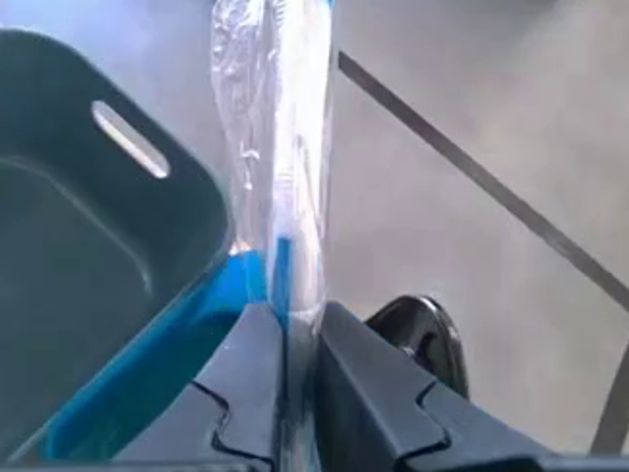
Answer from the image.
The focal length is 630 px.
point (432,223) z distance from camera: 5.5 ft
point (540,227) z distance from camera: 6.0 ft
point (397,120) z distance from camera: 6.0 ft
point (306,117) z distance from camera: 0.3 ft
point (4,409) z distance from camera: 0.8 ft
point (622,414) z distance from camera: 5.3 ft
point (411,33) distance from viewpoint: 6.8 ft
